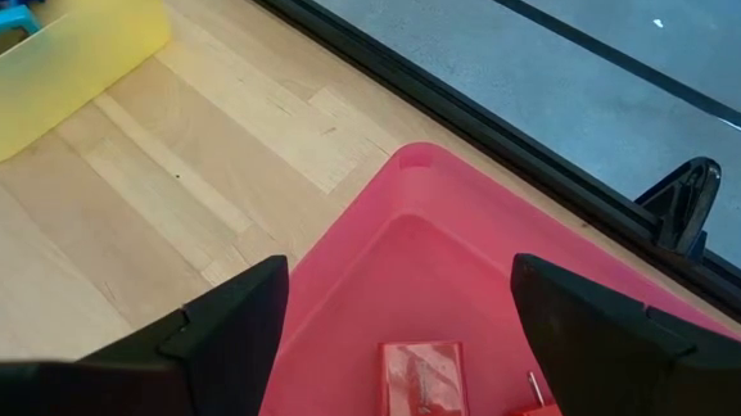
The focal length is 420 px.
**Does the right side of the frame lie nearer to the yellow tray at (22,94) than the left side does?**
no

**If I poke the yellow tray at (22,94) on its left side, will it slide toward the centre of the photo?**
yes

